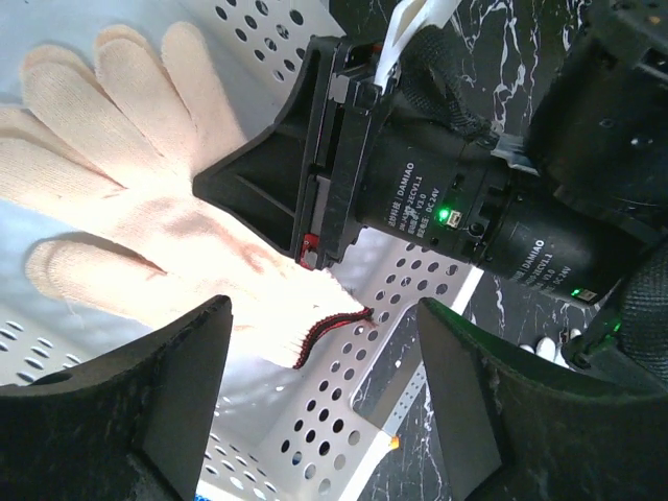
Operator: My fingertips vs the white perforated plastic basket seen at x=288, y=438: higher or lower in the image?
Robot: The fingertips are higher in the image.
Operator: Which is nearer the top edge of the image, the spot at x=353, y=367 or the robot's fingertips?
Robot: The robot's fingertips are closer to the top edge than the spot at x=353, y=367.
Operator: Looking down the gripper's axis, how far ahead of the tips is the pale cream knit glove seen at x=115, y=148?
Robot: The axial distance from the jaws to the pale cream knit glove seen at x=115, y=148 is 0.096 metres.
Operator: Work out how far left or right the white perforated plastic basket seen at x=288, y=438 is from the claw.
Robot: The sideways correction needed to align the end effector with the white perforated plastic basket seen at x=288, y=438 is 0.023 metres left.
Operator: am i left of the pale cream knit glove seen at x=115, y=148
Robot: no
